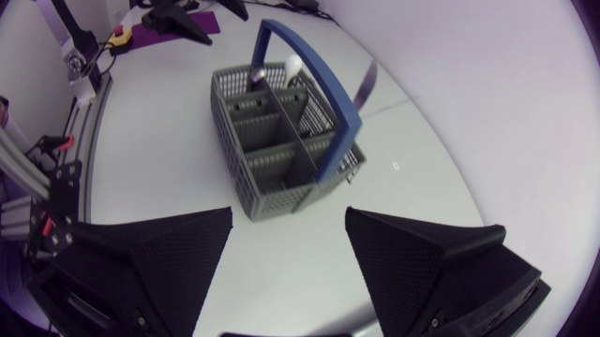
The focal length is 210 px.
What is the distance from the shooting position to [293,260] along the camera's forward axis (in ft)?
0.945

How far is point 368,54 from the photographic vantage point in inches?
28.75

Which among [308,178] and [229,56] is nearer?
[308,178]

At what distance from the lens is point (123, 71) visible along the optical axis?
41.1 cm

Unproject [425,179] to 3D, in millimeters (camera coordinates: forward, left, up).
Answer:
(440, -322, -52)

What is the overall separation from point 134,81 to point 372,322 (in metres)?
0.702

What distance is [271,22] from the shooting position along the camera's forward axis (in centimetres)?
23.2

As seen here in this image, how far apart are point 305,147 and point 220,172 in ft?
0.521

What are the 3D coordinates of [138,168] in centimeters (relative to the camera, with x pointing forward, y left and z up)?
(30.0, 26.5, -1.8)

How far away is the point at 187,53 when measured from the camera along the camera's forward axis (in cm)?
49.3

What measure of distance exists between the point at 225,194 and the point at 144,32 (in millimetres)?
693

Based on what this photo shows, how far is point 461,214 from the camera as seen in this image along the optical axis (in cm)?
41.1

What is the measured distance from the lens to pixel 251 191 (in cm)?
22.6

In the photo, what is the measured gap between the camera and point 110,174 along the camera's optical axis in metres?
0.277

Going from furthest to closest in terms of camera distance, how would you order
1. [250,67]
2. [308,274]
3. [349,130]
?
[250,67] → [308,274] → [349,130]

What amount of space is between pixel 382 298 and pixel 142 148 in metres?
0.407

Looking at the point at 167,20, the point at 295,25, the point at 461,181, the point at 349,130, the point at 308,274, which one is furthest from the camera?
the point at 295,25

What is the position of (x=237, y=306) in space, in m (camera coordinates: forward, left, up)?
(0.233, 0.074, -0.204)

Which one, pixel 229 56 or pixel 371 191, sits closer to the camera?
pixel 371 191

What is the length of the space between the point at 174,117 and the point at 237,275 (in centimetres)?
31.2

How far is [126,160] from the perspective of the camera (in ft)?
0.984

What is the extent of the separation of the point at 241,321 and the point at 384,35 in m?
0.909
